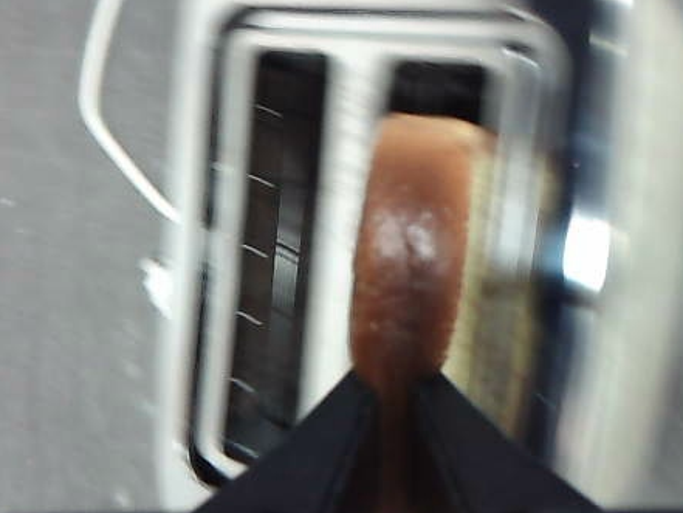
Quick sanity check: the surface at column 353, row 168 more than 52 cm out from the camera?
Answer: No
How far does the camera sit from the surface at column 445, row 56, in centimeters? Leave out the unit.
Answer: 19.4
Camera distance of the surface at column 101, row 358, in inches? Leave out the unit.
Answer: 22.6
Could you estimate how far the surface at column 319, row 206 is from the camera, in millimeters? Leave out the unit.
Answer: 249
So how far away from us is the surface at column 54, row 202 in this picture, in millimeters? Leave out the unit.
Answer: 585
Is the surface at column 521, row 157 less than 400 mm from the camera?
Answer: Yes
